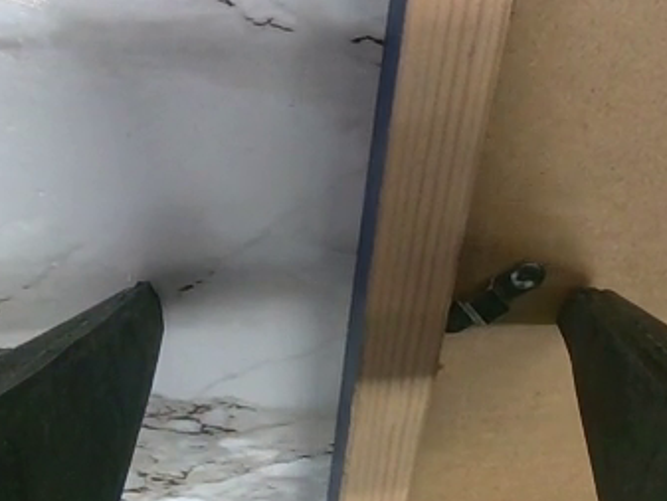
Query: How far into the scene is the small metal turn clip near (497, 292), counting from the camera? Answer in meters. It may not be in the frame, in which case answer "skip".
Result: 0.150 m
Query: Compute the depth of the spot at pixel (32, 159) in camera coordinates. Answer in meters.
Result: 0.137 m
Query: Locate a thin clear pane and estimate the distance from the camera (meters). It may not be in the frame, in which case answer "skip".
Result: skip
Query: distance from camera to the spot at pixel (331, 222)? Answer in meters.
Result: 0.147 m
